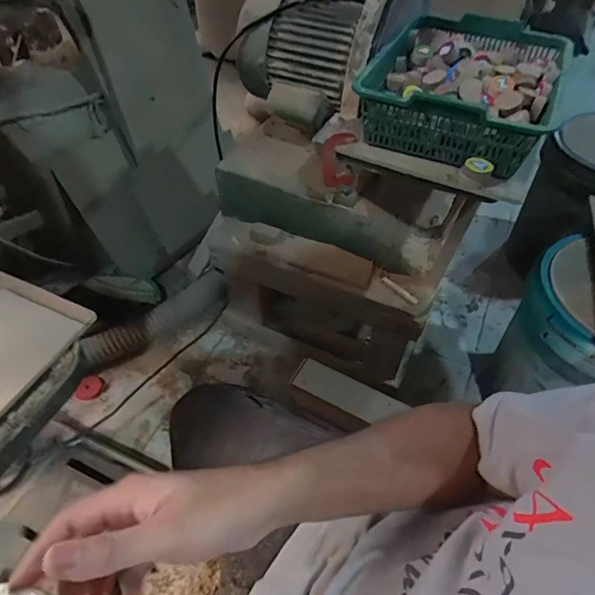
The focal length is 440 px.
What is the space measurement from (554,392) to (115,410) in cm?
89.6

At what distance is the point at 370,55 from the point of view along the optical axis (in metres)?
0.61

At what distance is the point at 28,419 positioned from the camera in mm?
459

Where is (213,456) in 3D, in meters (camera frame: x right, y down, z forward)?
(-0.111, 0.213, 0.585)

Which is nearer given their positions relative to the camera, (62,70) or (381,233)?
(381,233)

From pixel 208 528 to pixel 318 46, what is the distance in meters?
0.71

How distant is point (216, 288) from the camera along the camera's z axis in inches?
44.74

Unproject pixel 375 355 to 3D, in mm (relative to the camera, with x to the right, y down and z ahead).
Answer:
(181, 135, 1014)

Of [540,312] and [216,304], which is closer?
[540,312]

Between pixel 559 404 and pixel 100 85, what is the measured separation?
3.699 feet

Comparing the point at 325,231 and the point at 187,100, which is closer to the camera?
the point at 325,231

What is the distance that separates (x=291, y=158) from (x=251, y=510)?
712mm

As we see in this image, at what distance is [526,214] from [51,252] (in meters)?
1.24

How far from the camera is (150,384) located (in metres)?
1.00

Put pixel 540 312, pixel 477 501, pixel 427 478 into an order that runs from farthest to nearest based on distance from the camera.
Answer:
pixel 540 312
pixel 477 501
pixel 427 478

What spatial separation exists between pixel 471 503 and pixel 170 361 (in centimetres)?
80.4

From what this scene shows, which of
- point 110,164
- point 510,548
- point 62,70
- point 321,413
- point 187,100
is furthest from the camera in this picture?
point 187,100

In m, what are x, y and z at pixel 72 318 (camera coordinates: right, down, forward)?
(-0.260, 0.025, 0.514)

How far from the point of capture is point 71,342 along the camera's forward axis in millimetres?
501

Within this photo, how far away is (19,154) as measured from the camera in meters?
0.99

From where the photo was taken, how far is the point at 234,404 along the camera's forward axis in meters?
0.65

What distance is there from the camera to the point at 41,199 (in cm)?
107.9

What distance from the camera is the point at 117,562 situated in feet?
0.73
